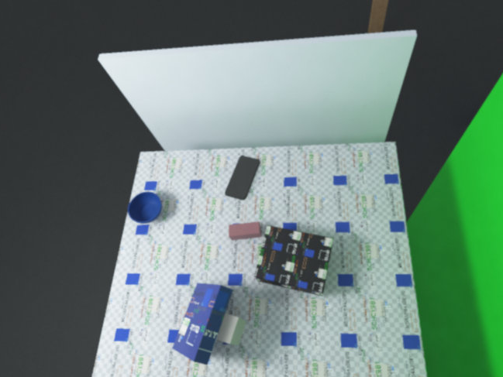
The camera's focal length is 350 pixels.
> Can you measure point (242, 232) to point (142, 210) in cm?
34.2
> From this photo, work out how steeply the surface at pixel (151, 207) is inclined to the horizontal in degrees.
3
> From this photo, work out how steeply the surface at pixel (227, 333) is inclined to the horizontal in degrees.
0
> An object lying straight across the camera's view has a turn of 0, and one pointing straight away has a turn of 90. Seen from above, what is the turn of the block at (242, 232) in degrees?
3
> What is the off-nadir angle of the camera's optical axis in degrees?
28
